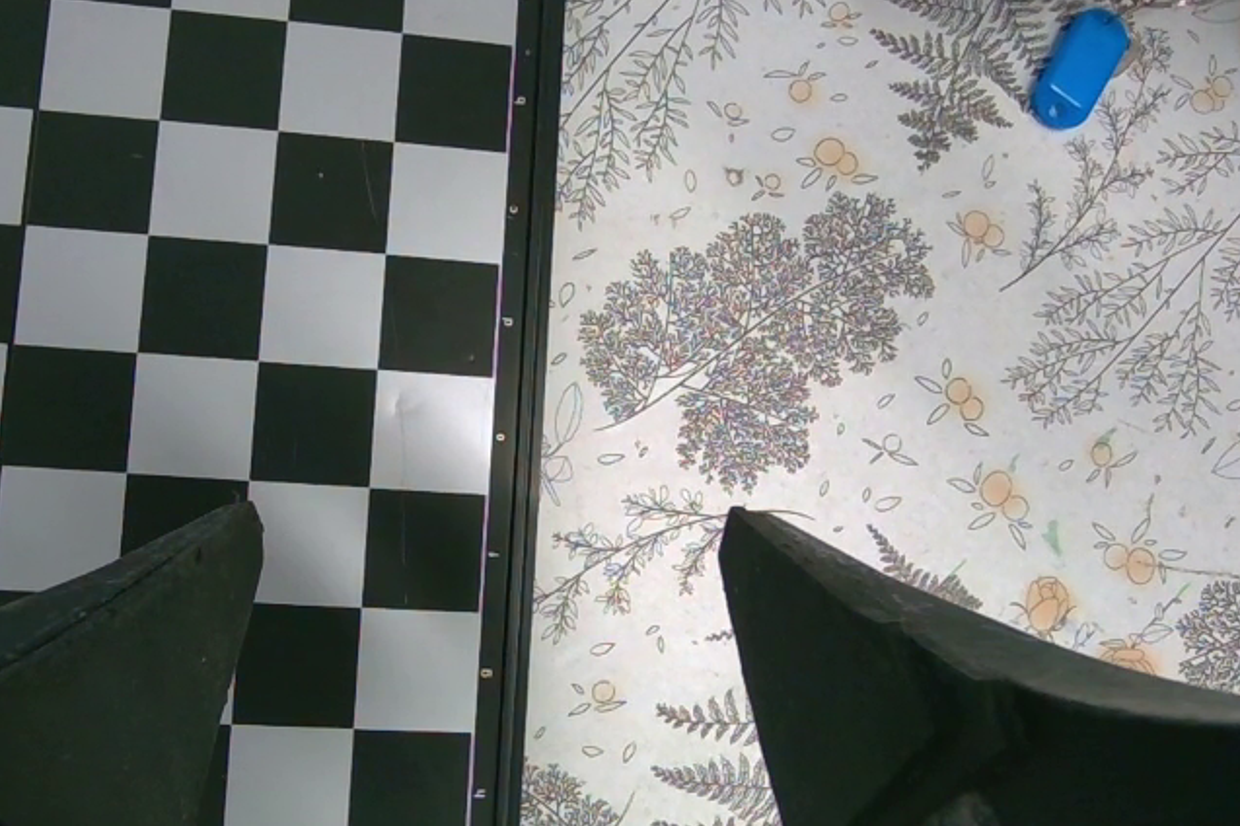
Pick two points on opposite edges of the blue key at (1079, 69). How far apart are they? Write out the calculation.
True size ≈ 4.6 cm
Endpoints: (1051, 126), (1108, 12)
Size in the image = sqrt((1108 - 1051)^2 + (126 - 12)^2) = 127 px
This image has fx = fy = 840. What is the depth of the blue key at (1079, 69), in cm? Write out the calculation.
Distance from the camera = focal length * true size / size in the image = 840 * 4.6 / 127 = 30.4 cm
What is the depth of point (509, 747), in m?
0.250
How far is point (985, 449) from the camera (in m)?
0.293
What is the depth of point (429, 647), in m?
0.250
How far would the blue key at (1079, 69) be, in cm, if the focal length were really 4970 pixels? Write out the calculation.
Distance from the camera = focal length * true size / size in the image = 4970 * 4.6 / 127 = 180.0 cm
